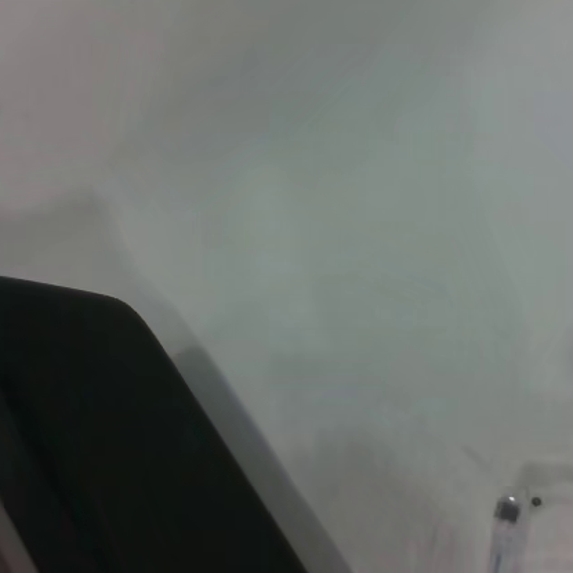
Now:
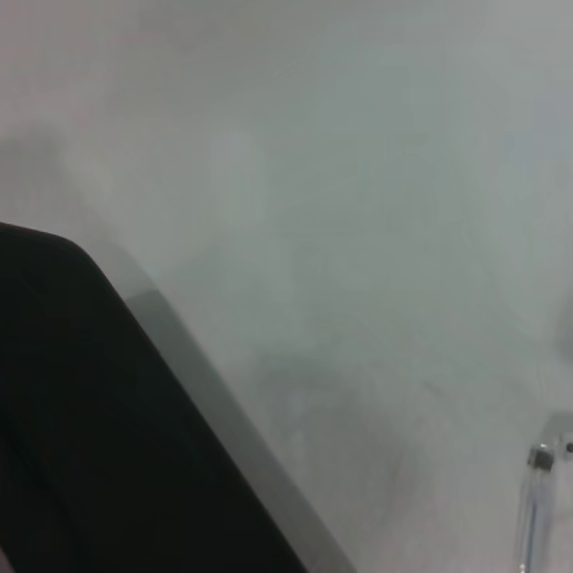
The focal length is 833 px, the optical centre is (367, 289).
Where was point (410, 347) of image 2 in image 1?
[448, 406]
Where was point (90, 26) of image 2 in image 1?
[134, 90]
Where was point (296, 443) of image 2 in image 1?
[337, 502]
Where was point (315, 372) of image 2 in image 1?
[355, 430]
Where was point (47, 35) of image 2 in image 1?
[93, 98]
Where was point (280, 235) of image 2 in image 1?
[320, 294]
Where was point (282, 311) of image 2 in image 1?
[322, 369]
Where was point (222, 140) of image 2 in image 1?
[263, 200]
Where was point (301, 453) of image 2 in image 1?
[343, 511]
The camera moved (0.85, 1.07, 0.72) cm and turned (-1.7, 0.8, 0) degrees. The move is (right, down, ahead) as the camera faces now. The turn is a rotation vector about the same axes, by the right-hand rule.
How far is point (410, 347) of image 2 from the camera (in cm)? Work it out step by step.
In image 1: (448, 406)
Lens distortion: small
Without the rotation = (448, 406) rotated by (1.7, -0.8, 0) degrees = (436, 381)
Parallax in y = 381 - 347 = 34 px
Pixels from centre = 381 - 289 = 92 px
Depth = (focal length × move down - pixels from centre × move ahead) / parallax = (833 × 1.07 - 92 × 0.72) / 34 = (891.31 - 66.24) / 34 = 825.07 / 34 = 24.3 cm
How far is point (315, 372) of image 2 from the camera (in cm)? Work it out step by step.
In image 1: (355, 430)
Lens distortion: small
Without the rotation = (355, 430) rotated by (1.7, -0.8, 0) degrees = (343, 405)
Parallax in y = 405 - 372 = 33 px
Pixels from centre = 405 - 289 = 116 px
Depth = (focal length × move down - pixels from centre × move ahead) / parallax = (833 × 1.07 - 116 × 0.72) / 33 = (891.31 - 83.52) / 33 = 807.79 / 33 = 24.5 cm
